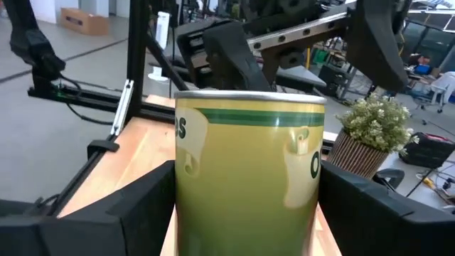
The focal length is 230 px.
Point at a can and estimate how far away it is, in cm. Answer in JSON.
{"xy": [249, 132], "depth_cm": 7.5}
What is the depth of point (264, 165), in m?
0.077
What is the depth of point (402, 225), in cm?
5.9
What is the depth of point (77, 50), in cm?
331.5
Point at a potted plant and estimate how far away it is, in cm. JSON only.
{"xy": [373, 136], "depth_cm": 55.6}
